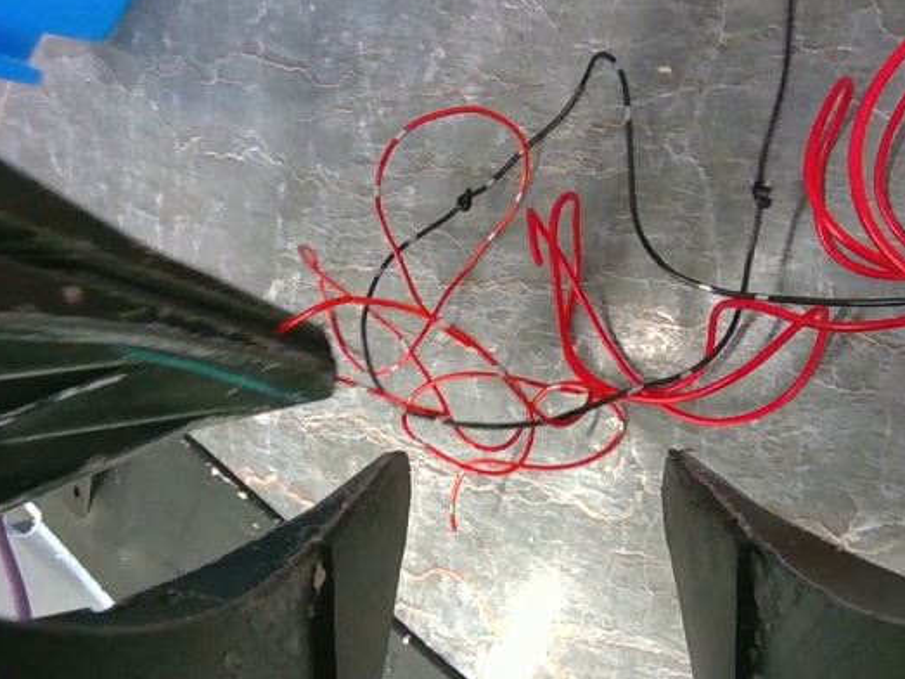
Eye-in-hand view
How far would the fingers have to move in a straight line to touch the blue bin at (75, 6)? Roughly is fine.

around 26 cm

